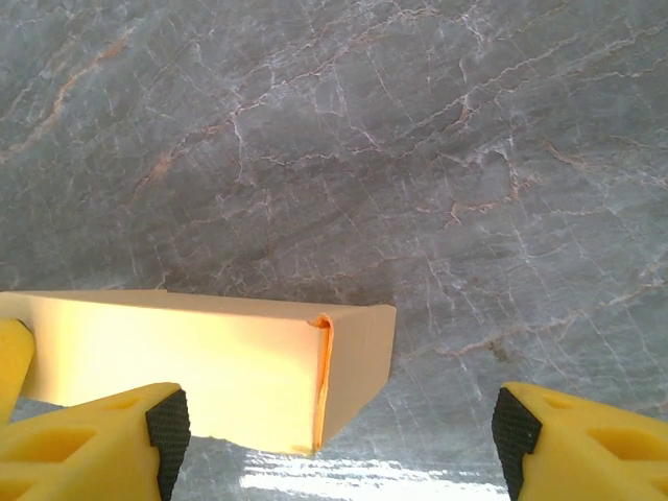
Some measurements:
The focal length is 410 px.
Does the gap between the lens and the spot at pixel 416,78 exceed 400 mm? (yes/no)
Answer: No.
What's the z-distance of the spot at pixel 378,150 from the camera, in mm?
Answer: 226
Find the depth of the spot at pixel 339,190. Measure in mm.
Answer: 232
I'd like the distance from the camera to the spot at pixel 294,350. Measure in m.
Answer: 0.127
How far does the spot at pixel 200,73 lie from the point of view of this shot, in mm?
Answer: 266
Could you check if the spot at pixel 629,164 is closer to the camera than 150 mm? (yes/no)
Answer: No.
